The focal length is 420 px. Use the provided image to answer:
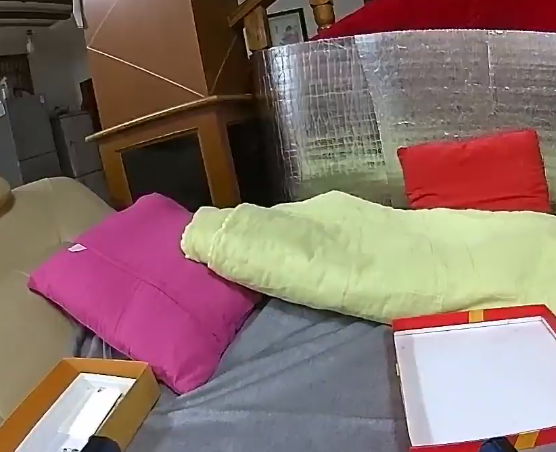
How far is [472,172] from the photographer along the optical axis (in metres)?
1.04

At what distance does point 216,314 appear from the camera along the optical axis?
26.91 inches

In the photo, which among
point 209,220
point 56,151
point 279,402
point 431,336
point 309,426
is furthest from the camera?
point 56,151

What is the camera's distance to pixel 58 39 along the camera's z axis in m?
4.33

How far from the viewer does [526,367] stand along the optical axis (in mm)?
470

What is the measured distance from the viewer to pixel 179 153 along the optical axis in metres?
1.15

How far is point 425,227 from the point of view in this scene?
85.0 cm

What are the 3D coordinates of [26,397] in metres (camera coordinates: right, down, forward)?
(-0.432, 0.262, 0.563)

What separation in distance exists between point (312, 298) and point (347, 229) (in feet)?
0.74

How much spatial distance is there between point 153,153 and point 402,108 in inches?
28.33

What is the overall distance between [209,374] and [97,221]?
26.09 inches

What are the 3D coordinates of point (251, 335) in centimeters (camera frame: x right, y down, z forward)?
(-4.6, 18.5, 68.8)

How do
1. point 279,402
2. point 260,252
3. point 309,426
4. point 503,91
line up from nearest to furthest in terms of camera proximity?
point 309,426 < point 279,402 < point 260,252 < point 503,91

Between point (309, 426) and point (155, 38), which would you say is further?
point (155, 38)

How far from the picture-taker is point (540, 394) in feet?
1.36

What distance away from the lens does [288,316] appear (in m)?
0.72

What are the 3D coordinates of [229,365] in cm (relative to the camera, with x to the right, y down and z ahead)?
(-7.8, 21.8, 62.9)

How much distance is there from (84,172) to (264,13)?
3748 millimetres

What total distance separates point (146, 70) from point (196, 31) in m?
0.18

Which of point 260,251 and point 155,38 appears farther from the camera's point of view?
point 155,38

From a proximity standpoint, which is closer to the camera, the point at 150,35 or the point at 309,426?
the point at 309,426

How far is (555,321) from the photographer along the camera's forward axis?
519 millimetres

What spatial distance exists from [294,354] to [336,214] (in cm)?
38.7
